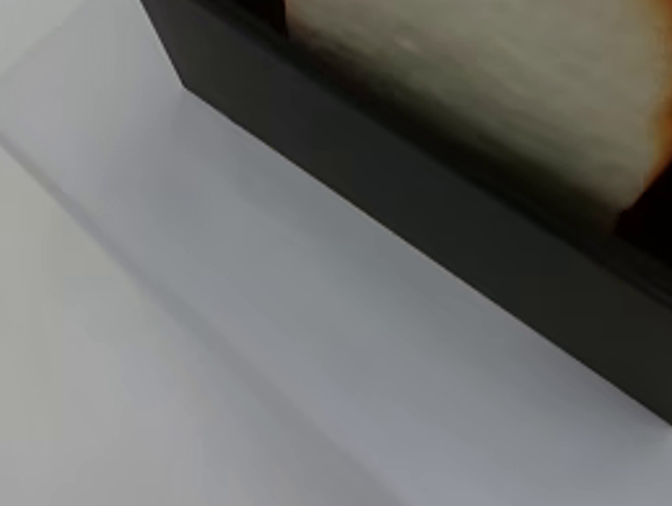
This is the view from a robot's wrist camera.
Which of the two, pixel (x=416, y=250) or pixel (x=73, y=338), is further from the camera?
Pixel (x=73, y=338)
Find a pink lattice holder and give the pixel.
Not in the image
Any black holder in view?
Yes
Any idea how far pixel (x=195, y=372) is from pixel (x=105, y=190)? Use millimetres. Roughly is fine.
113 mm
